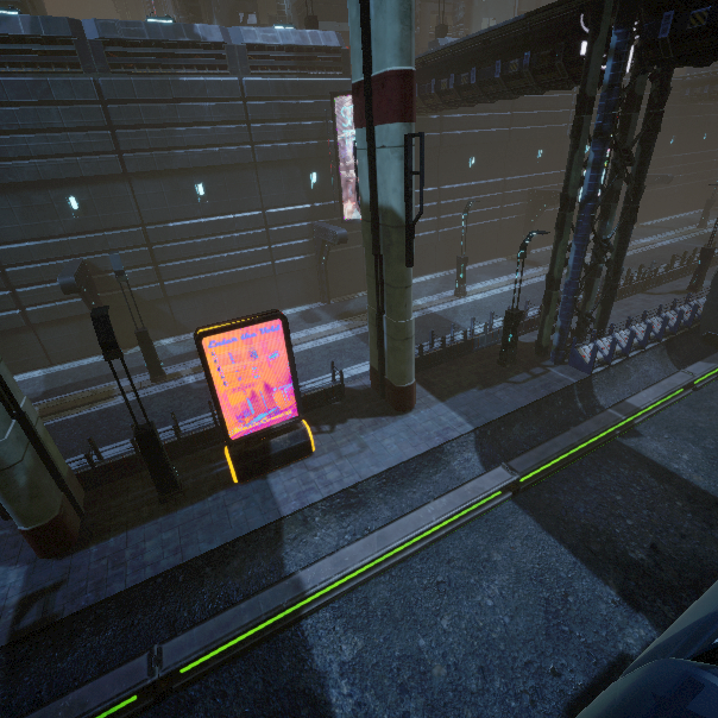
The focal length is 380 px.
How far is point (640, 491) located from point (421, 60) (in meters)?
20.1

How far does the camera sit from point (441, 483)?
12070 millimetres

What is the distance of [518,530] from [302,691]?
21.7 ft

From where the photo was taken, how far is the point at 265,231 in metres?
21.2

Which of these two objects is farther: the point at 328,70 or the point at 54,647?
the point at 328,70

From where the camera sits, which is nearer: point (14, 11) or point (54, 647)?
point (54, 647)

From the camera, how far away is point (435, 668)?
814 cm

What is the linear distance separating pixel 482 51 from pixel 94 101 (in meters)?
16.0

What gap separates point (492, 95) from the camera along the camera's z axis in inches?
622

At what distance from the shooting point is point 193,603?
30.6 feet

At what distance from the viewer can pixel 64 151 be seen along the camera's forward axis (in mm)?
15966

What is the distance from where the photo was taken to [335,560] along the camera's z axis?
9584mm

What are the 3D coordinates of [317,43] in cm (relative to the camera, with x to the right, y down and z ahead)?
(-212, -1618, 1912)

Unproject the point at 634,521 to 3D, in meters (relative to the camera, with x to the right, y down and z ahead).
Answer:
(7.70, 4.54, 10.77)

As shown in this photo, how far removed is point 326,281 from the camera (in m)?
23.4

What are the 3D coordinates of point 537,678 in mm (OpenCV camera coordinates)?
(3631, 6482, 7886)

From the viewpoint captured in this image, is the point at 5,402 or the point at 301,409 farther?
the point at 301,409

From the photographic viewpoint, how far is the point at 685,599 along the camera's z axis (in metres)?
8.95

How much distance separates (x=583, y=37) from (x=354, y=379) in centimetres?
1398

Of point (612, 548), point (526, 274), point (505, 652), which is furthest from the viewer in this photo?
point (526, 274)

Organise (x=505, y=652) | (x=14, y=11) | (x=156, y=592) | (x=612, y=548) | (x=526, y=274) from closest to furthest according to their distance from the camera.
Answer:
(x=505, y=652), (x=156, y=592), (x=612, y=548), (x=14, y=11), (x=526, y=274)

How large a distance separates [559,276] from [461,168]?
1460 cm

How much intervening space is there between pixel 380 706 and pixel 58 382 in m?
18.5
